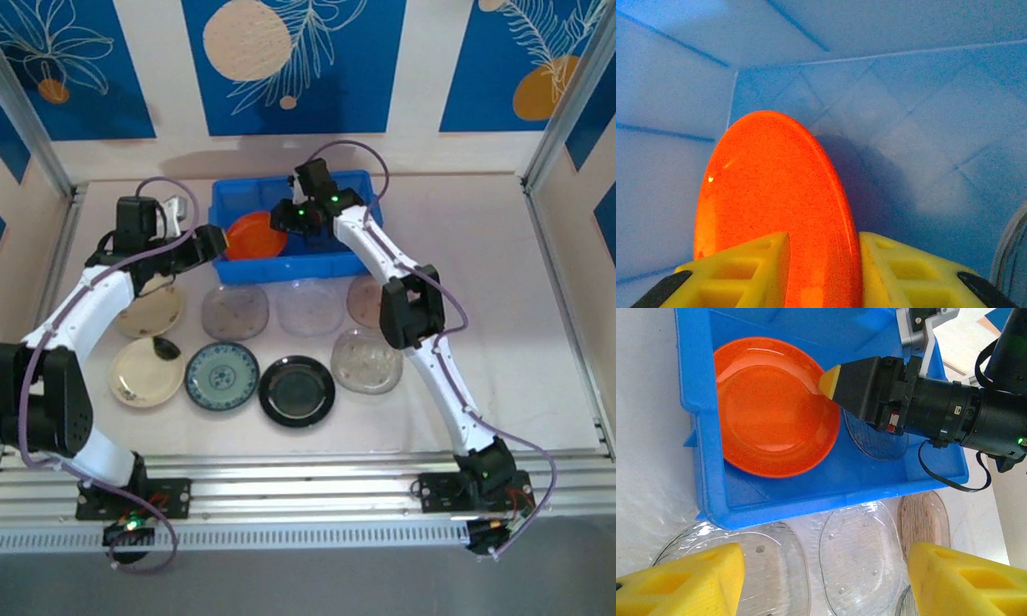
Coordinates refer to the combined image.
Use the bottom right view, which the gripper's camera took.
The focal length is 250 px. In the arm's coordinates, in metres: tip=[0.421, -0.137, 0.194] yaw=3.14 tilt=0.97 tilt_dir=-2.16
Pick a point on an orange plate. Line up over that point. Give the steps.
Orange plate: pixel (770, 411)
Spot straight below the gripper: (704, 549)
Error right in the picture ≈ 0.044 m
Error up in the picture ≈ 0.141 m
Picture right, in the arm's axes = (cos(yaw), sin(yaw)) = (cos(3.14), sin(3.14)) = (-1.000, 0.002)
Picture up, in the arm's axes = (-sin(yaw), cos(yaw)) = (-0.002, -1.000)
Move = error right * picture right + error up * picture up = 0.044 * (-1.000, 0.002) + 0.141 * (-0.002, -1.000) = (-0.044, -0.141) m
New position = tip + move = (0.421, -0.137) + (-0.044, -0.141) = (0.377, -0.278) m
Length of the move = sqrt((-0.044)^2 + (-0.141)^2) = 0.148 m
Lined up before moving (within 0.02 m)? 0.148 >= 0.02, so no
